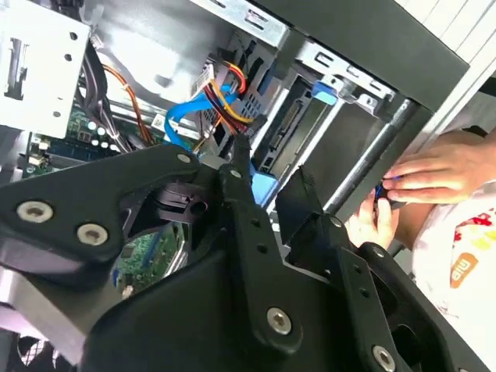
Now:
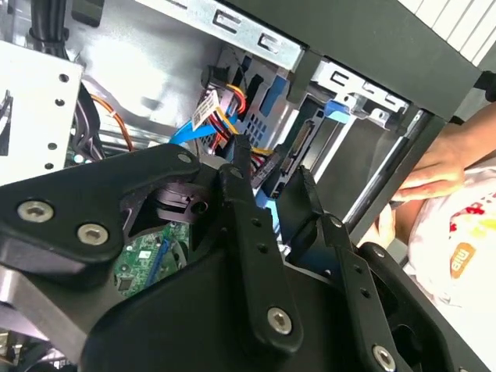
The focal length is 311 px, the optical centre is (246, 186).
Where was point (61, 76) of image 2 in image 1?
[71, 34]
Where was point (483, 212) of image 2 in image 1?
[490, 223]
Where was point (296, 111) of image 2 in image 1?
[286, 90]
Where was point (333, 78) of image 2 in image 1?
[317, 58]
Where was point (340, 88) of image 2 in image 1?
[325, 69]
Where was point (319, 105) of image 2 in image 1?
[308, 86]
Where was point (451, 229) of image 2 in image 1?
[456, 238]
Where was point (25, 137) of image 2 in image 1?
[38, 85]
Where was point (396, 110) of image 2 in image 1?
[382, 96]
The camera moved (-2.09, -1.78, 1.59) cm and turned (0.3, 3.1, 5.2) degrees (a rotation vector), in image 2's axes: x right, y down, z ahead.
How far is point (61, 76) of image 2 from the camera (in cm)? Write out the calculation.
Match in image 1: (71, 34)
Lens distortion: small
With the camera's turn undone = (71, 34) rotated by (-0.3, -3.1, -5.2) degrees = (35, 49)
Disparity in y = 49 - 76 = -27 px
Pixels from centre = 49 - 186 = -137 px
Depth = (focal length · move down - pixels from centre · move ahead) / disparity = (311 · (-1.78) - (-137) · 1.59) / (-27) = (-553.58 - (-217.83)) / (-27) = -335.75 / (-27) = 12.4 cm
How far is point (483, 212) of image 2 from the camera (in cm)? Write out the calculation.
Match in image 1: (490, 223)
Lens distortion: too large to triangulate
Depth by eye ≈ 60.6 cm
